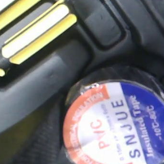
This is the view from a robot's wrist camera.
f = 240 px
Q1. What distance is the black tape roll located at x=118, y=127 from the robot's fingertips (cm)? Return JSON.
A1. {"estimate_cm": 1.5}

